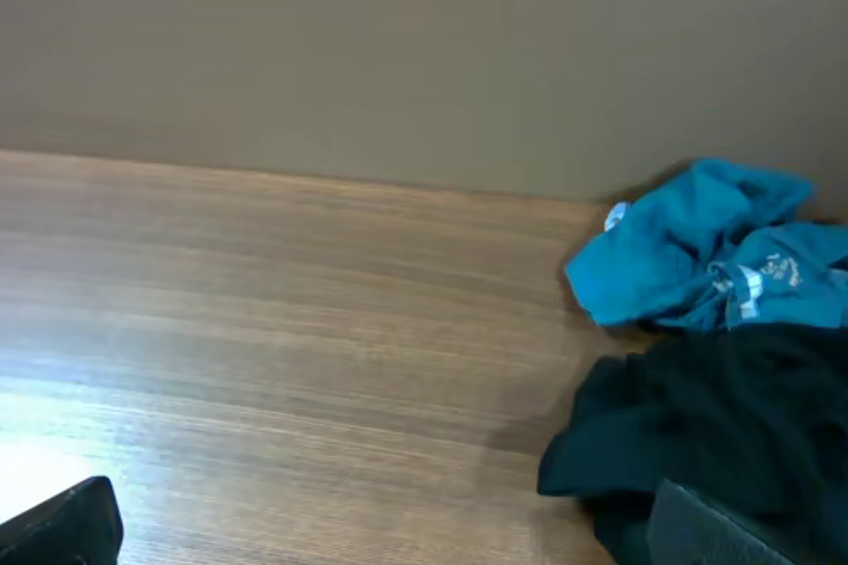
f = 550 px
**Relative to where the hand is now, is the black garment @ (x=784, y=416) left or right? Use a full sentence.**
With the gripper as reference, the black garment @ (x=784, y=416) sits to the right.

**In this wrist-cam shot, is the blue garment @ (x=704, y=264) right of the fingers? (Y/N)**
Y

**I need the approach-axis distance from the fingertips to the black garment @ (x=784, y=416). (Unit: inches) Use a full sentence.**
For the fingertips to be even with the black garment @ (x=784, y=416), the arm must advance 7.1 in.

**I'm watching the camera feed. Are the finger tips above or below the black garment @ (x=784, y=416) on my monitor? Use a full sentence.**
The finger tips appear below the black garment @ (x=784, y=416) in the shot.

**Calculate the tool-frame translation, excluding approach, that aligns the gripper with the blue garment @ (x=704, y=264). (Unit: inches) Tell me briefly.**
You'd move 9.6 in right and 3.2 in down.

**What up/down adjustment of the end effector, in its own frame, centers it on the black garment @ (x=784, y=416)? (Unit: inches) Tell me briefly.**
It's 4.4 in down.

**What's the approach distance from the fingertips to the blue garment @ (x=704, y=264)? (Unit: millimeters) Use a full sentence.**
Ignoring sideways offset, the blue garment @ (x=704, y=264) is ahead of the fingertips along the tool axis by 344 mm.

